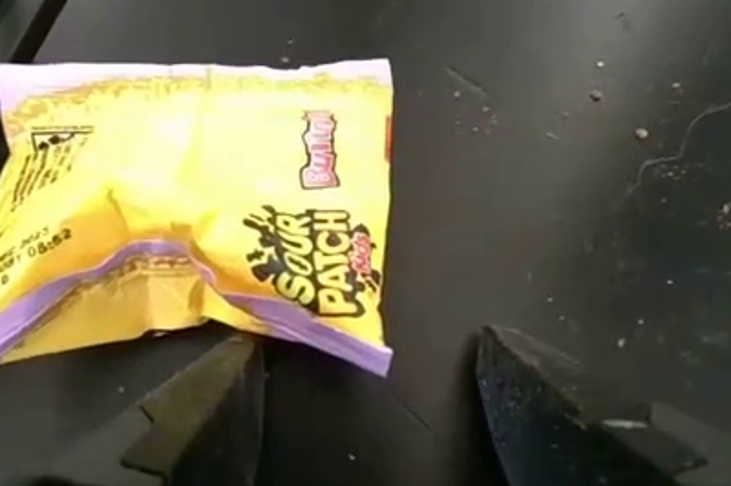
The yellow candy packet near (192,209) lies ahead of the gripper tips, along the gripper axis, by 0.7 cm.
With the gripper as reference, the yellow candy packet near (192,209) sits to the left.
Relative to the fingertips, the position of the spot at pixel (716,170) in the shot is higher.
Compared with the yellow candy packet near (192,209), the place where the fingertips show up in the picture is lower.
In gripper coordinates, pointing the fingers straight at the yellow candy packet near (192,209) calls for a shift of 3.2 cm left and 2.7 cm up.
